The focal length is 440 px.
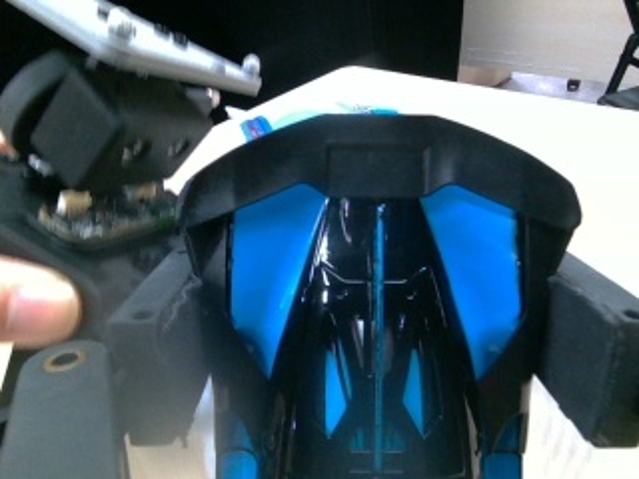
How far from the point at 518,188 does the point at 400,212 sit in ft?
0.06

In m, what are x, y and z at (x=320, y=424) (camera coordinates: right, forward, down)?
(0.000, 0.078, 0.033)

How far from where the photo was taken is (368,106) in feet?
1.76

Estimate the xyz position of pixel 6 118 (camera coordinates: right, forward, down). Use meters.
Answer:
(-0.081, 0.112, -0.031)

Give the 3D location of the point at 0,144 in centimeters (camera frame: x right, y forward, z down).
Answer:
(-9.2, 12.6, -2.7)

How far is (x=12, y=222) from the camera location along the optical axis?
0.11 meters

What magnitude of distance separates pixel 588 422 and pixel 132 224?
0.13 m

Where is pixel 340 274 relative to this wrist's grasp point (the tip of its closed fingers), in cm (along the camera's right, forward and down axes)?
(-0.6, -3.5, 0.0)

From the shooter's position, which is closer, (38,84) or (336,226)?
(336,226)

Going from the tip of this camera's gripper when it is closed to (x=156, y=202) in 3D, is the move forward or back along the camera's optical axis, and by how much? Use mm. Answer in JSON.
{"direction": "forward", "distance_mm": 43}

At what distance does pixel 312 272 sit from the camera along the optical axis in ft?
0.25

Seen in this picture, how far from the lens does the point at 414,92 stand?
54.1 centimetres

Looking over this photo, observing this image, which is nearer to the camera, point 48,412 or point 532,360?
point 48,412

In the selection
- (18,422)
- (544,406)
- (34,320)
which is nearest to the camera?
(18,422)

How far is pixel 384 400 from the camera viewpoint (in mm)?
78

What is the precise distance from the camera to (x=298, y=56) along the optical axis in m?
1.20

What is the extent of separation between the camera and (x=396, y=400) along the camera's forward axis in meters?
0.08

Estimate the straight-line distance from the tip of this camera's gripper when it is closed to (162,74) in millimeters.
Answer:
82

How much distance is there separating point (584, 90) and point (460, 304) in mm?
2189

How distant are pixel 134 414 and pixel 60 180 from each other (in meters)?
0.08

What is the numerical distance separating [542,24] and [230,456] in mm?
2060

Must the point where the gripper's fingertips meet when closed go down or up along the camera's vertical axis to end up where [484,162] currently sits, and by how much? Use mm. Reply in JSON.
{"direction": "up", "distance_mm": 19}

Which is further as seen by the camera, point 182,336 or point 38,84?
point 38,84

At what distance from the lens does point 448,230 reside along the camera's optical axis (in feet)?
0.24

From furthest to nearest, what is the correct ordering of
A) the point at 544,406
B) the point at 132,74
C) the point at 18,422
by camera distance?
the point at 544,406
the point at 132,74
the point at 18,422

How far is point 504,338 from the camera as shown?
0.08m

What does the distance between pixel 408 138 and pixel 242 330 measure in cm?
4.2
